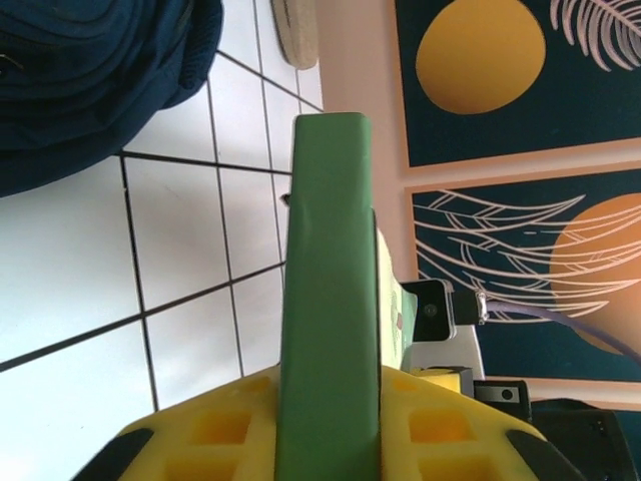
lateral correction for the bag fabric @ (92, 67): left
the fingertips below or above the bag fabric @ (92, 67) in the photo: below
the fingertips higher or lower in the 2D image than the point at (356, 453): higher
